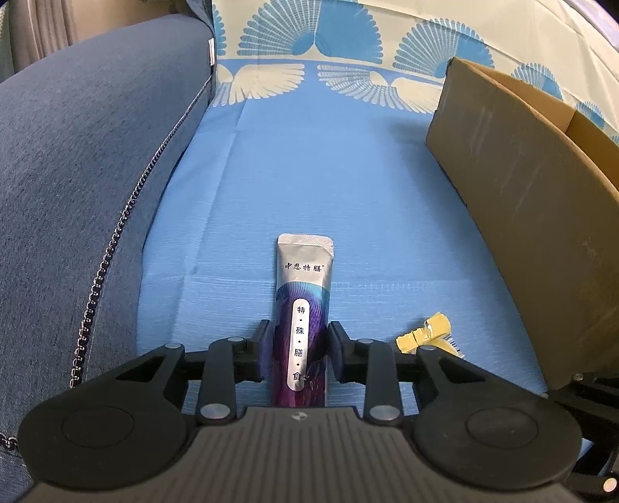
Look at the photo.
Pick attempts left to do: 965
(1) How far off is the yellow wrapped candy bar at (428, 333) from pixel (130, 340)?
Solution: 18.7 cm
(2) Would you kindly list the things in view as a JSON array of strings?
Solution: ["purple and silver packet", "small yellow item", "brown cardboard box", "blue armrest", "blue and cream patterned cloth", "black gripper"]
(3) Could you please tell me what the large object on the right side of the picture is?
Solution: It is a brown cardboard box.
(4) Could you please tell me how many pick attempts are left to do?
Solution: There are 965 pick attempts left to do.
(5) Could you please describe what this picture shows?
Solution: A black gripper is positioned around a slim purple and silver packet on a blue cloth-covered seat, with a blue armrest on the left, a cardboard box on the right and a small yellow item nearby.
(6) Checking: how far is the yellow wrapped candy bar at (428, 333) from my camera right now?
Solution: 16.0 cm
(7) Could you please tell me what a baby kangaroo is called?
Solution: A joey
